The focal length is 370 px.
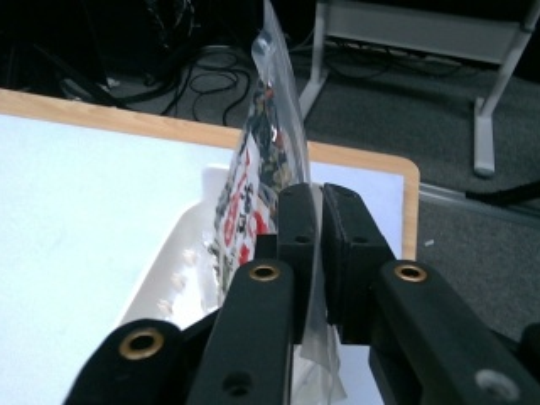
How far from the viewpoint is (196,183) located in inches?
16.17

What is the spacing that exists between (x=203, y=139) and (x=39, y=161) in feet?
0.635

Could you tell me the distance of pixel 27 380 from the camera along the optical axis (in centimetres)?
28.2

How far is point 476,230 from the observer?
3.699 feet

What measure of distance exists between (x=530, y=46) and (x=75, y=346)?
1.949 metres

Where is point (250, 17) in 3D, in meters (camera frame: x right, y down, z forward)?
(-0.081, -0.780, 1.544)

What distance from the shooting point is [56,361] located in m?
0.290

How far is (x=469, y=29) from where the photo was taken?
1292 mm

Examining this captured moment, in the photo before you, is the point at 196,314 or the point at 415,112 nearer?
the point at 196,314

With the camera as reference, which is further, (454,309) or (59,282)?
(59,282)

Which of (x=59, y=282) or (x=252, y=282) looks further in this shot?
(x=59, y=282)

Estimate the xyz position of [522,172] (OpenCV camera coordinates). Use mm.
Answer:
(907, -106, 1278)

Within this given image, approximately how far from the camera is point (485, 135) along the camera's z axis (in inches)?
53.33

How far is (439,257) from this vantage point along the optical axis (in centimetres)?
107.1

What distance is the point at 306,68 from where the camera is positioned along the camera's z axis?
1.766 metres

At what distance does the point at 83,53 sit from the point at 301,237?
1.610 m

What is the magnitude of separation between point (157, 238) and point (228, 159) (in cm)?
12.8

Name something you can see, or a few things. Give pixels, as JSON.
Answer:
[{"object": "thin film", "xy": [287, 102]}]
